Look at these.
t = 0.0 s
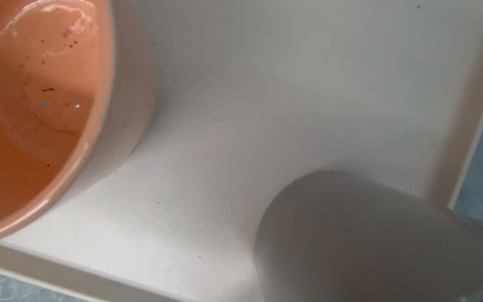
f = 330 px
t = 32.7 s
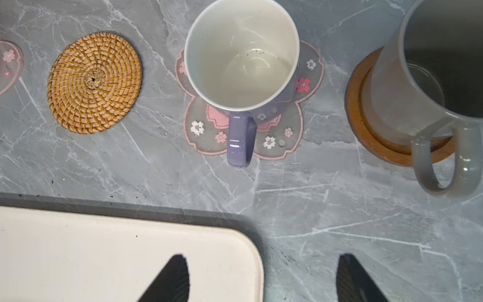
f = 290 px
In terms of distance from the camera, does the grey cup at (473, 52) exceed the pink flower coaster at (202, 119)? no
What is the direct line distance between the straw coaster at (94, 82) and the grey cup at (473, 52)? Roughly 35.2 cm in a straight line.
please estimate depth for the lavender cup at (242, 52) 28.6 cm.
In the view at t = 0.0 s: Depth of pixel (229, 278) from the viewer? 17.7 cm from the camera.
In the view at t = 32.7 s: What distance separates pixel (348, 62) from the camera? Around 28.0 cm.
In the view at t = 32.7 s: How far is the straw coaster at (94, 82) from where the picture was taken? It's roughly 32.3 cm from the lens.
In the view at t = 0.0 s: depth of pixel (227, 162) 17.1 cm.
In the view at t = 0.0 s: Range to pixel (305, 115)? That's 17.3 cm.
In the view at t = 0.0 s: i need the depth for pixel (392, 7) It's roughly 17.2 cm from the lens.
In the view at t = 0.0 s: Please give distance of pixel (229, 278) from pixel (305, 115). That's roughly 8.8 cm.
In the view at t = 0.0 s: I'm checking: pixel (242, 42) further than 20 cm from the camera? no
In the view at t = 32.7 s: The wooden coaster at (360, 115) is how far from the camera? Roughly 26.2 cm from the viewpoint.
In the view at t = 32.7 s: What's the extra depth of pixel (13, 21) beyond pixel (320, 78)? Roughly 7.6 cm farther from the camera.
